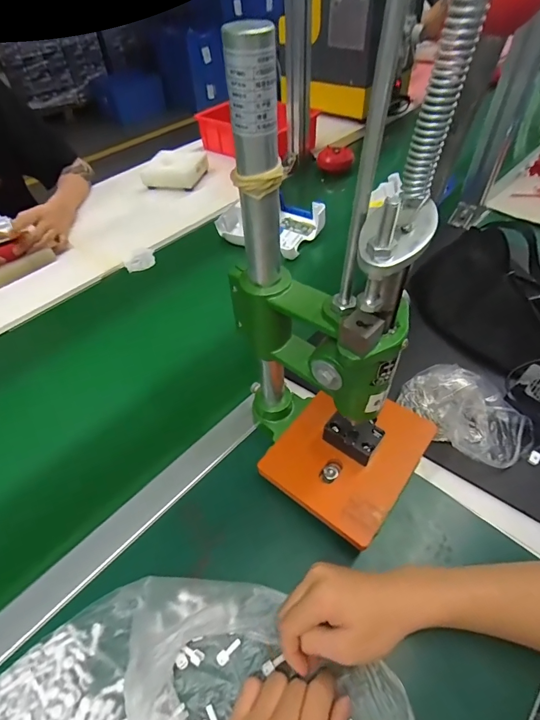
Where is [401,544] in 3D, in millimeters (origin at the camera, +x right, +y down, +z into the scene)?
(135, 191, 390)

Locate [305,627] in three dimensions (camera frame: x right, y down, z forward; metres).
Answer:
(0.028, 0.212, 0.296)

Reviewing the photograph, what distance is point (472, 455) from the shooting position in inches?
16.29

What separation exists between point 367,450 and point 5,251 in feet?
2.441

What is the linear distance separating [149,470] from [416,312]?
1.822 feet

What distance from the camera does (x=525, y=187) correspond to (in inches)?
32.06

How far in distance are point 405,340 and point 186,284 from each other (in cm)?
56.5

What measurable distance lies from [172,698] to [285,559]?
0.153 meters

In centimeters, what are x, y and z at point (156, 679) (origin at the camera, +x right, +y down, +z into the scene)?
(-8.6, 24.4, 28.3)

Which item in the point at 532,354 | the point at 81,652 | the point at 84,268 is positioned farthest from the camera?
the point at 84,268

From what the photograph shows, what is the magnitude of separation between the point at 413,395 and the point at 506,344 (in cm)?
17.7

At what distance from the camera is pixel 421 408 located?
469 millimetres

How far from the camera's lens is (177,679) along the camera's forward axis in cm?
32.1

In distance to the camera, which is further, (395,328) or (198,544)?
(198,544)

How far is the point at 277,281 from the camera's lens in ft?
1.042

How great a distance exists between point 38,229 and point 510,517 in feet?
2.908

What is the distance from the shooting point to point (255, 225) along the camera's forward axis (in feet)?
0.904

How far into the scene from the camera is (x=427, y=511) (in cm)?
40.9

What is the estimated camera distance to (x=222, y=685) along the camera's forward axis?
317mm

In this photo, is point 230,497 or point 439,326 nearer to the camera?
point 230,497

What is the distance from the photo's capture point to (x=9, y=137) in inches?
35.04

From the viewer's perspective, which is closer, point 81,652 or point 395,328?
point 395,328

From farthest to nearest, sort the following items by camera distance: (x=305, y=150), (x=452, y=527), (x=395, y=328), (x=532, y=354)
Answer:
1. (x=305, y=150)
2. (x=532, y=354)
3. (x=452, y=527)
4. (x=395, y=328)
